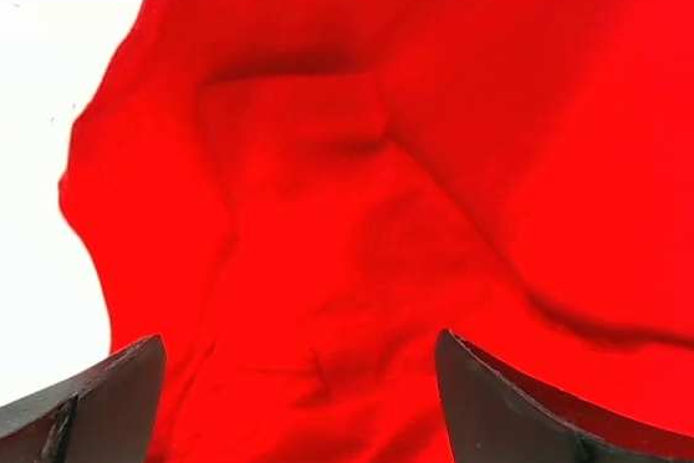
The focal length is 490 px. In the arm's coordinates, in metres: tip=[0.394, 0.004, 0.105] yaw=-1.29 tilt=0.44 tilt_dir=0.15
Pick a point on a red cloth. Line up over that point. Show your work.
Red cloth: at (322, 174)
Going straight down, the gripper lands at: (288, 250)
Offset right in the picture ≈ 0.015 m
Offset up in the picture ≈ 0.034 m
Picture right, in the arm's axes = (cos(yaw), sin(yaw)) = (cos(-1.29), sin(-1.29)) = (0.277, -0.961)
Picture up, in the arm's axes = (-sin(yaw), cos(yaw)) = (0.961, 0.277)
Move = offset right × picture right + offset up × picture up = 0.015 × (0.277, -0.961) + 0.034 × (0.961, 0.277) = (0.037, -0.005) m
Target = tip + move = (0.394, 0.004) + (0.037, -0.005) = (0.431, -0.001) m
Length of the move = √(0.037² + (-0.005)²) = 0.037 m
Lined up to begin with (within 0.02 m)? 0.037 ≥ 0.02, so no
